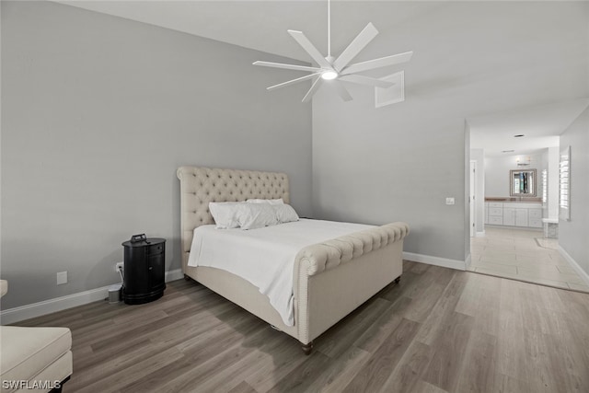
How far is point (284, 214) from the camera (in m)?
3.559
